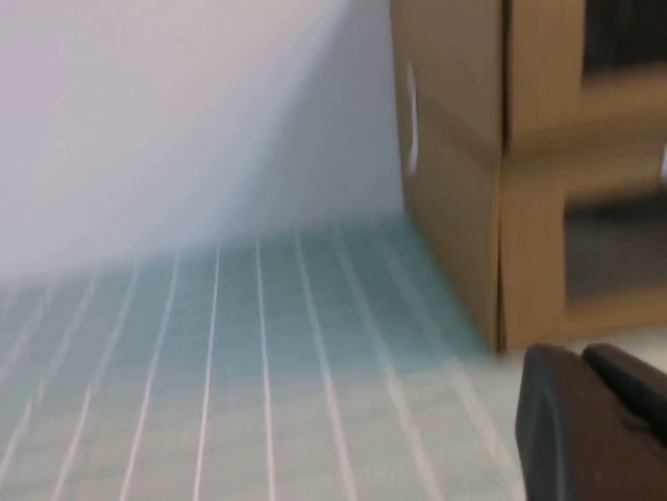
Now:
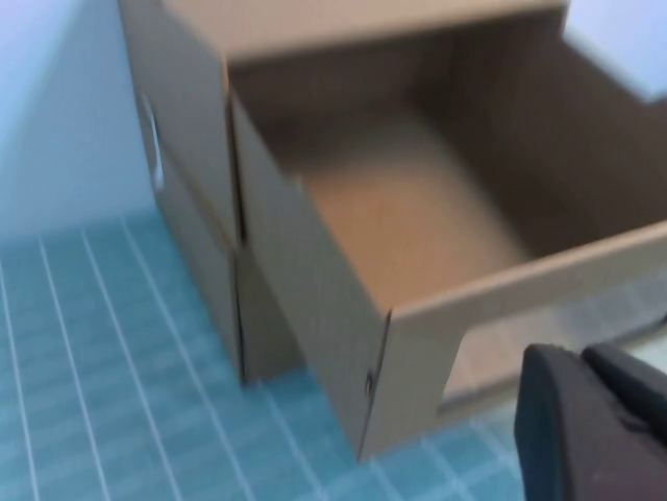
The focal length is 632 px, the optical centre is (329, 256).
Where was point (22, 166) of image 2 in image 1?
[289, 152]
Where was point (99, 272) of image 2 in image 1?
[347, 257]
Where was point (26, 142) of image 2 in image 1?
[295, 127]
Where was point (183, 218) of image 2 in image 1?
[437, 183]
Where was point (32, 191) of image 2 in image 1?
[295, 178]
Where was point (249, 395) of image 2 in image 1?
[502, 365]
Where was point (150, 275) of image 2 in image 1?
[396, 259]
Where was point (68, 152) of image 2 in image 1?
[330, 140]
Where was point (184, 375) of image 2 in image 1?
[429, 338]
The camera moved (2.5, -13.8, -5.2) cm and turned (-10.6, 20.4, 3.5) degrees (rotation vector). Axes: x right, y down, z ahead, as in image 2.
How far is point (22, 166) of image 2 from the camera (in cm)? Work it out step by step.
In image 1: (289, 152)
Lens distortion: small
With the camera's turn undone = (289, 152) rotated by (10.6, -20.4, -3.5) degrees = (26, 19)
Disparity in y = 19 - 166 = -147 px
Pixels from centre = 19 - 256 = -237 px
Depth = (focal length * move down - pixels from centre * move ahead) / disparity = (632 * (-13.8) - (-237) * (-5.2)) / (-147) = (-8721.6 - 1232.4) / (-147) = -9954 / (-147) = 67.7 cm
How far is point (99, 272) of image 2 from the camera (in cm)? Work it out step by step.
In image 1: (347, 257)
Lens distortion: small
With the camera's turn undone = (347, 257) rotated by (10.6, -20.4, -3.5) degrees = (108, 140)
Disparity in y = 140 - 272 = -132 px
Pixels from centre = 140 - 256 = -116 px
Depth = (focal length * move down - pixels from centre * move ahead) / disparity = (632 * (-13.8) - (-116) * (-5.2)) / (-132) = (-8721.6 - 603.2) / (-132) = -9324.8 / (-132) = 70.6 cm
